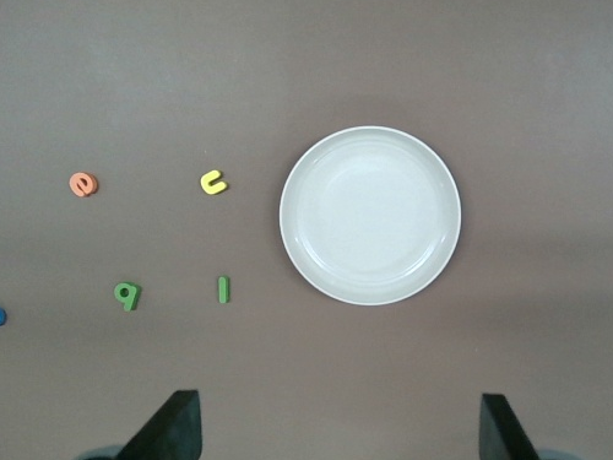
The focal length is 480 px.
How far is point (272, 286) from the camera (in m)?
0.558
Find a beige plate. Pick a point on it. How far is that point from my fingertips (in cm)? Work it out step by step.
Where the fingertips would meet: at (344, 404), depth ≈ 16.4 cm
Beige plate: at (370, 215), depth ≈ 53.8 cm
Forward = object depth - fingertip depth = 53.8 - 16.4 = 37.4 cm
Right of the fingertips ≈ 0.5 cm
Down from the fingertips ≈ -7.8 cm
Straight-line distance = √(forward² + right² + down²) = √(37.4² + 0.5² + (-7.8)²) = 38.2 cm
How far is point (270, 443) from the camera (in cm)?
59.9
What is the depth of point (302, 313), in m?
0.565
